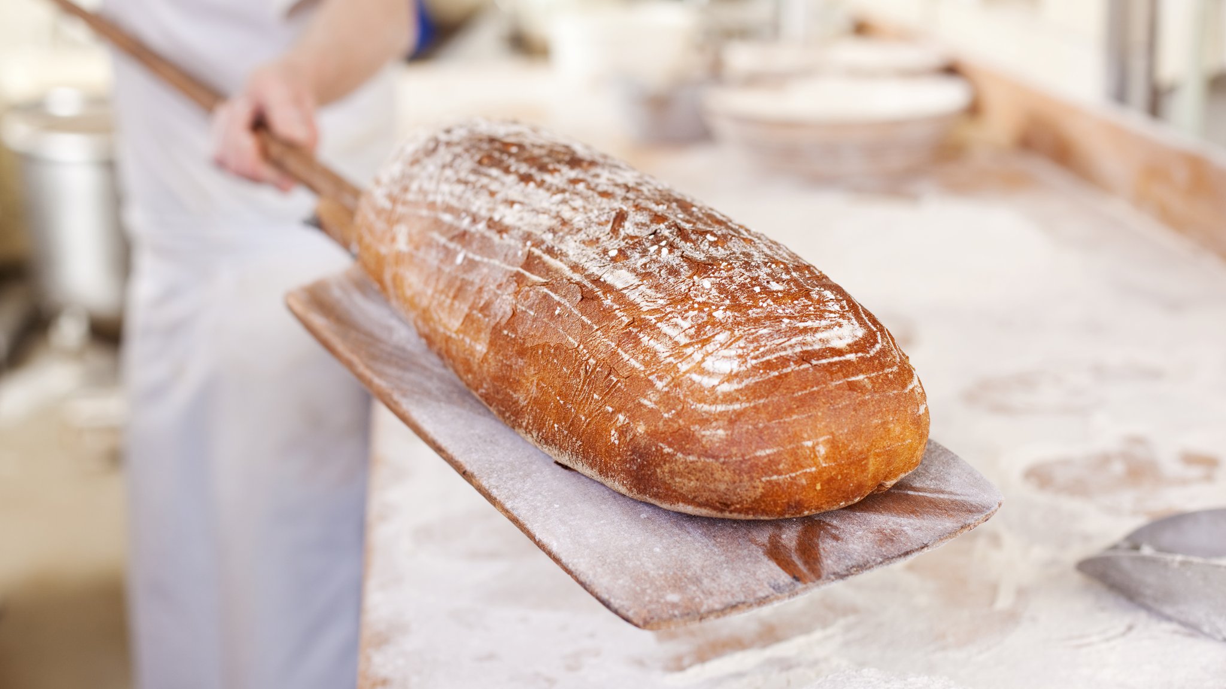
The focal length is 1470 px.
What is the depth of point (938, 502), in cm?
79.6
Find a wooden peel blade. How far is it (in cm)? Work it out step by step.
Location: (627, 527)
Opposite edges: (288, 301), (931, 547)
Size in pixels = sqrt((931 - 288)^2 + (547 - 301)^2) = 688 px
Physical size ≈ 36.9 cm
Depth = focal length * physical size / size in pixels = 1470 * 36.9 / 688 = 78.8 cm
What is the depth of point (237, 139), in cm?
118.4
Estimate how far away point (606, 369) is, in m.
0.809
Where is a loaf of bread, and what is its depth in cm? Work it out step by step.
Location: (640, 327)
Opposite edges: (370, 190), (910, 470)
Size in pixels = sqrt((910 - 370)^2 + (470 - 190)^2) = 608 px
Physical size ≈ 33.7 cm
Depth = focal length * physical size / size in pixels = 1470 * 33.7 / 608 = 81.5 cm
